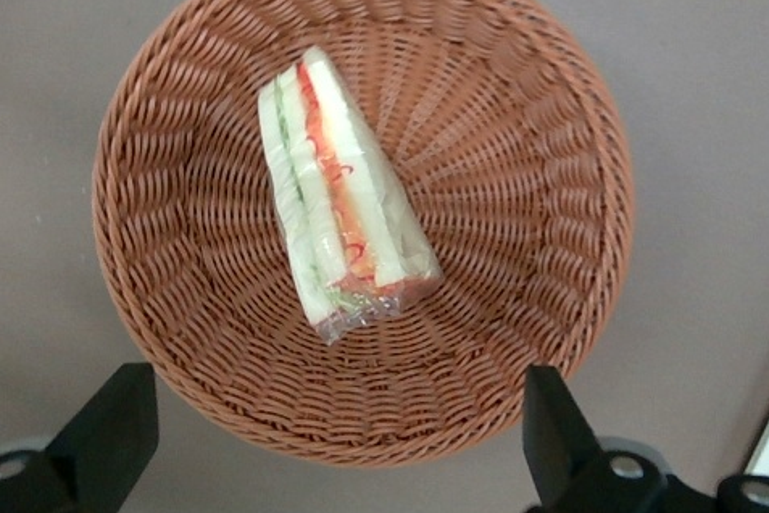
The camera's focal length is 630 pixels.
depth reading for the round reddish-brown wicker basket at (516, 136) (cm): 37.0
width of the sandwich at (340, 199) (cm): 5.8
